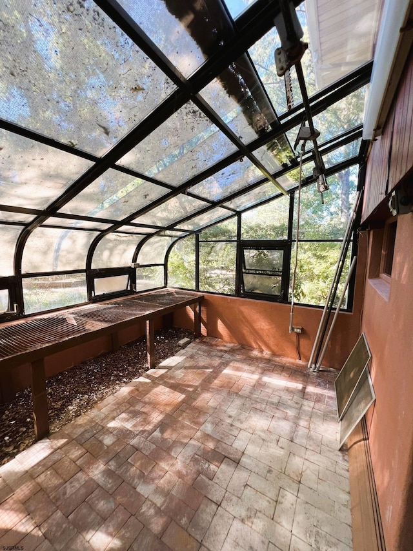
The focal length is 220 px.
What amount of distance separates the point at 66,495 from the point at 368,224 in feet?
14.4

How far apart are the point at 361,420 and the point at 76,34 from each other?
3947 millimetres

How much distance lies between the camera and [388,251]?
2752 millimetres

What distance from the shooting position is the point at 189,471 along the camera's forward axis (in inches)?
79.3

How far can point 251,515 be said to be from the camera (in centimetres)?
169

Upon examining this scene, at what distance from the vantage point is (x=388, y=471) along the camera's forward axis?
140 centimetres

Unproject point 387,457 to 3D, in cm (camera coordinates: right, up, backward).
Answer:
(122, -122, -146)

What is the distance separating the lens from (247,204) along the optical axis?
4.27 m

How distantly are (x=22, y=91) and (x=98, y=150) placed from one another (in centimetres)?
64

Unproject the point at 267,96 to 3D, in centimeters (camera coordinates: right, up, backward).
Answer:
(52, 154, -187)

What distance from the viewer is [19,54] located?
114 cm

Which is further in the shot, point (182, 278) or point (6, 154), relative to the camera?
point (182, 278)

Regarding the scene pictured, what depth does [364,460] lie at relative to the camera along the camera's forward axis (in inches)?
76.3

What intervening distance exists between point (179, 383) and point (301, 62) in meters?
3.87

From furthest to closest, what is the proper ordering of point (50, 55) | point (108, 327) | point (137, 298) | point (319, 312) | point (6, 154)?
point (137, 298) → point (319, 312) → point (108, 327) → point (6, 154) → point (50, 55)

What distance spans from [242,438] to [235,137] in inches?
126

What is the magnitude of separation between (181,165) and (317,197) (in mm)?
2669

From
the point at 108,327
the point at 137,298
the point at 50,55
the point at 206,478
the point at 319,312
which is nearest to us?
the point at 50,55

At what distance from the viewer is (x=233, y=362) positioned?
3.95 meters

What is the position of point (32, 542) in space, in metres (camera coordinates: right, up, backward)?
(-1.21, -1.86, -1.51)

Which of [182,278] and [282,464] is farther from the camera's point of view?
[182,278]

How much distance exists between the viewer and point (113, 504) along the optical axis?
1.75m

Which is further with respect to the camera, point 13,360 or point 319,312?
point 319,312
